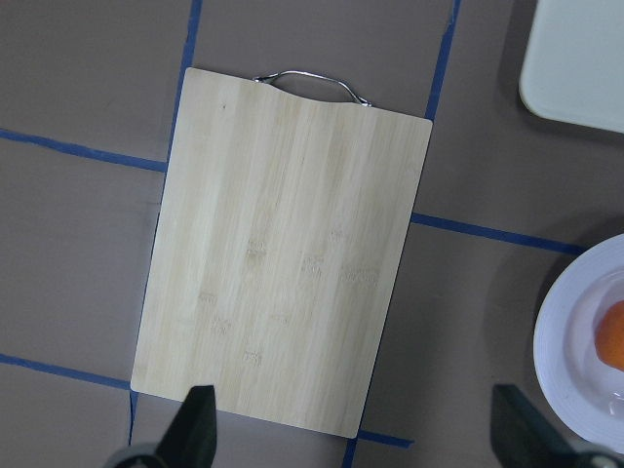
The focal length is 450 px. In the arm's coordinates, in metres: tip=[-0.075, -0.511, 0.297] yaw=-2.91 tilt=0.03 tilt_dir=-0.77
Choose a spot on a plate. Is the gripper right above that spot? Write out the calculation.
Plate: pixel (583, 389)
Spot straight below the gripper: (334, 268)
Gap right in the picture ≈ 0.245 m
Gap up in the picture ≈ -0.125 m
Picture right, in the arm's axes = (cos(yaw), sin(yaw)) = (cos(-2.91), sin(-2.91)) = (-0.973, -0.230)
Picture up, in the arm's axes = (-sin(yaw), cos(yaw)) = (0.230, -0.973)
Move = gap right * picture right + gap up * picture up = 0.245 * (-0.973, -0.230) + (-0.125) * (0.230, -0.973) = (-0.267, 0.065) m
Goal = tip + move = (-0.075, -0.511) + (-0.267, 0.065) = (-0.342, -0.446) m
Length of the move = sqrt((-0.267)^2 + 0.065^2) = 0.275 m
Lined up (within 0.02 m)? 0.275 >= 0.02, so no
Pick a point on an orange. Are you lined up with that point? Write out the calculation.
Orange: pixel (609, 333)
Spot straight below the gripper: (334, 268)
Gap right in the picture ≈ 0.265 m
Gap up in the picture ≈ -0.067 m
Picture right, in the arm's axes = (cos(yaw), sin(yaw)) = (cos(-2.91), sin(-2.91)) = (-0.973, -0.230)
Picture up, in the arm's axes = (-sin(yaw), cos(yaw)) = (0.230, -0.973)
Move = gap right * picture right + gap up * picture up = 0.265 * (-0.973, -0.230) + (-0.067) * (0.230, -0.973) = (-0.273, 0.004) m
Goal = tip + move = (-0.075, -0.511) + (-0.273, 0.004) = (-0.348, -0.507) m
Length of the move = sqrt((-0.273)^2 + 0.004^2) = 0.273 m
Lined up (within 0.02 m)? 0.273 >= 0.02, so no
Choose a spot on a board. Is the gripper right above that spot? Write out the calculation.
Board: pixel (289, 195)
Spot straight below the gripper: (334, 268)
Gap right in the picture ≈ -0.044 m
Gap up in the picture ≈ 0.073 m
Picture right, in the arm's axes = (cos(yaw), sin(yaw)) = (cos(-2.91), sin(-2.91)) = (-0.973, -0.230)
Picture up, in the arm's axes = (-sin(yaw), cos(yaw)) = (0.230, -0.973)
Move = gap right * picture right + gap up * picture up = -0.044 * (-0.973, -0.230) + 0.073 * (0.230, -0.973) = (0.060, -0.061) m
Goal = tip + move = (-0.075, -0.511) + (0.060, -0.061) = (-0.015, -0.572) m
Length of the move = sqrt(0.060^2 + (-0.061)^2) = 0.086 m
Lined up (within 0.02 m)? 0.086 >= 0.02, so no
